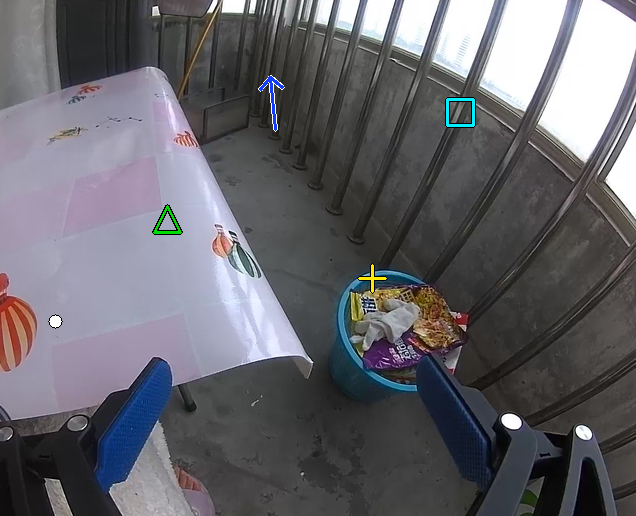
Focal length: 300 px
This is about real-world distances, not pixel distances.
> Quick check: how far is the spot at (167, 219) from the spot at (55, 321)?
11.8 centimeters
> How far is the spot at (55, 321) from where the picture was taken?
13.7 centimeters
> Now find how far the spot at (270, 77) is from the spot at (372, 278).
122.5 centimeters
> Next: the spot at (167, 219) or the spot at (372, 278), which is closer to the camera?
the spot at (167, 219)
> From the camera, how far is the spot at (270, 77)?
130.2 centimeters
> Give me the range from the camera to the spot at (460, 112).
55.4 centimeters
